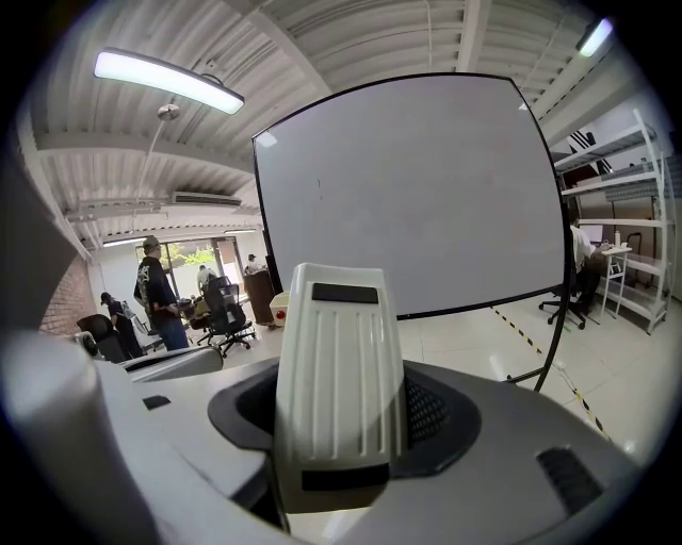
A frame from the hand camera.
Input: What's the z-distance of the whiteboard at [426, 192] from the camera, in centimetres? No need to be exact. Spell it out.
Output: Forty-three centimetres
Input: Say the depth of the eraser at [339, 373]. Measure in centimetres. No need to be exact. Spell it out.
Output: Seven centimetres
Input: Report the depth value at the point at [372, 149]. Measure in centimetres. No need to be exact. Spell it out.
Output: Forty-five centimetres
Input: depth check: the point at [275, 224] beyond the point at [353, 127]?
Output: Yes
